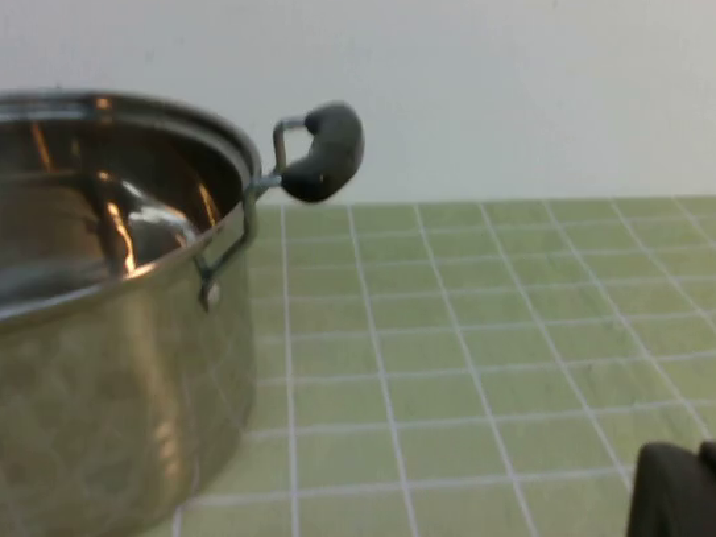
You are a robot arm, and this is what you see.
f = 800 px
**Question:** Find the depth of the deep steel pot at column 87, row 322. Use centimeters. Answer in a sentence.
**Answer:** The estimated depth of the deep steel pot at column 87, row 322 from the camera is 25.6 cm.

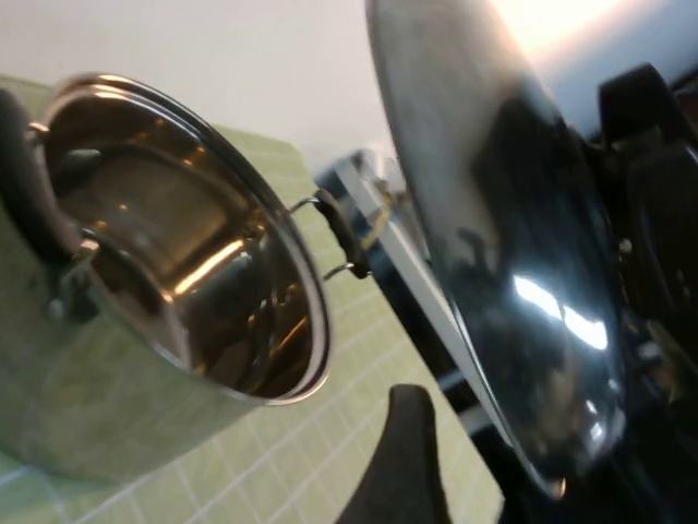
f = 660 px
**Question:** Find the depth of pixel column 105, row 391. Use centimeters. Answer in a sentence.
**Answer:** The estimated depth of pixel column 105, row 391 from the camera is 30.8 cm.

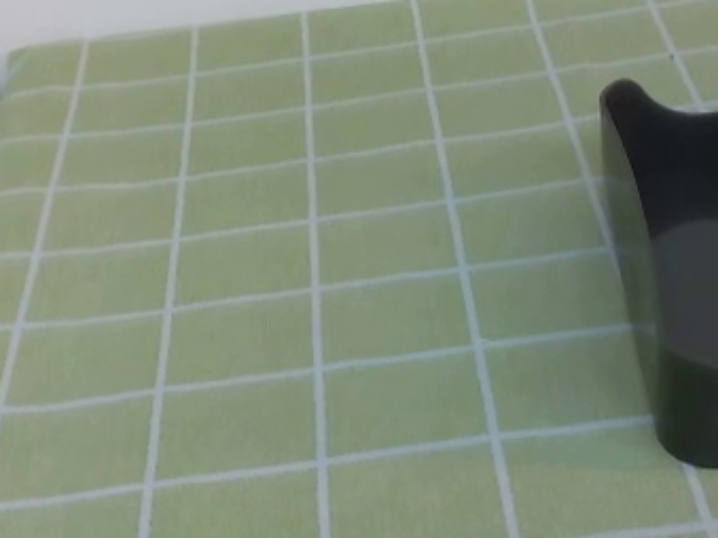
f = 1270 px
**Question:** Find the depth of pixel column 109, row 168. Use centimeters. Answer in a sentence.
**Answer:** The estimated depth of pixel column 109, row 168 from the camera is 50.1 cm.

